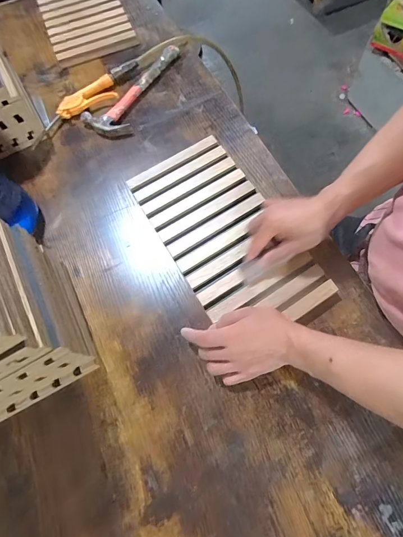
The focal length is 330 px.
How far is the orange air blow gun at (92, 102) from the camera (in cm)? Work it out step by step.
Endpoints: (57, 118), (136, 60)
Real size ≈ 20.3 cm
Size in pixels = √((136 - 57)² + (118 - 60)²) = 98 px
Distance = focal length × real size / size in pixels = 330 × 20.3 / 98 = 68.4 cm
